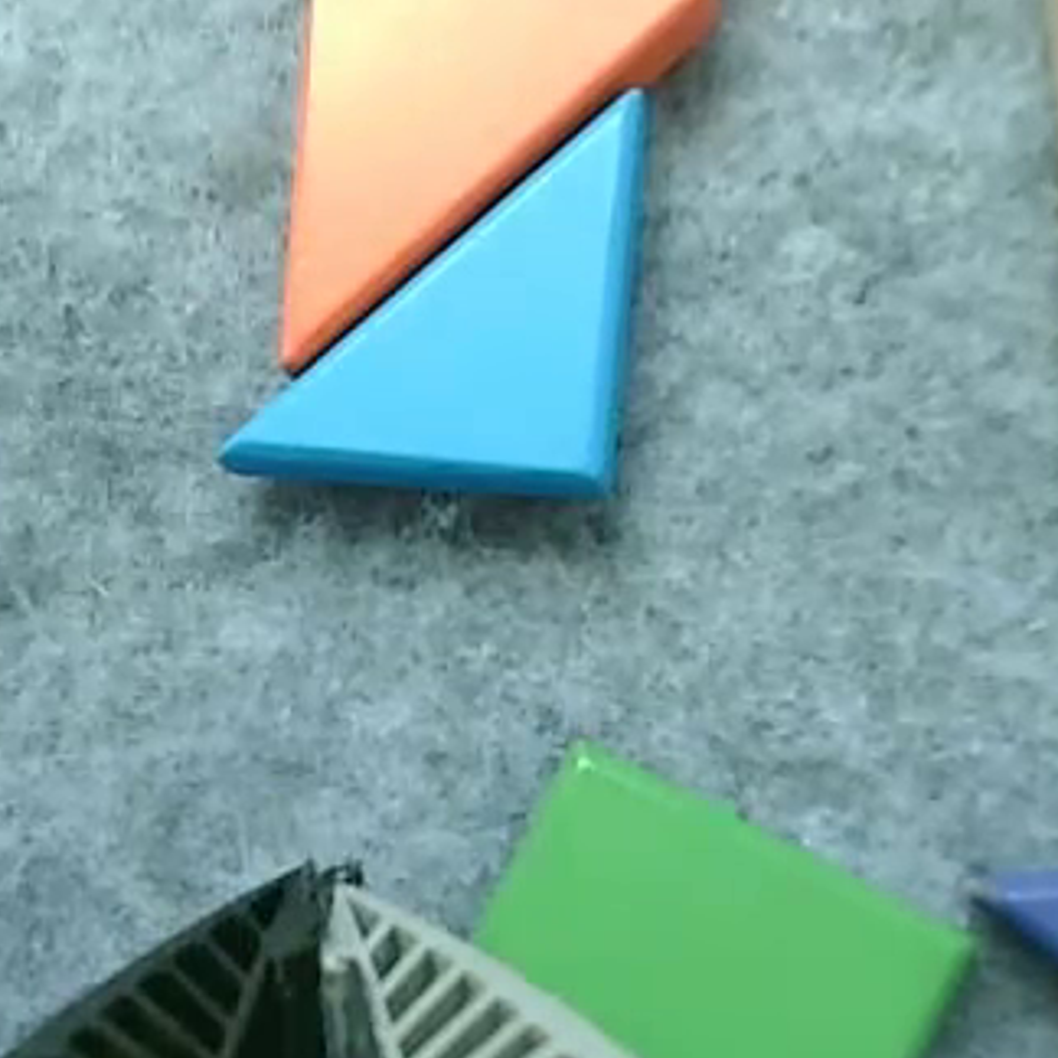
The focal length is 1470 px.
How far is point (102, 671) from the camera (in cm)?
13.9
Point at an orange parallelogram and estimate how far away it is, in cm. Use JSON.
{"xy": [475, 34], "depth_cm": 12.6}
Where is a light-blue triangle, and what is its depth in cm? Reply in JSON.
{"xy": [481, 383], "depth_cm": 12.5}
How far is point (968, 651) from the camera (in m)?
0.12
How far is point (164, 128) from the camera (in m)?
0.14
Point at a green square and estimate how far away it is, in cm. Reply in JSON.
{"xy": [785, 991], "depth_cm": 11.8}
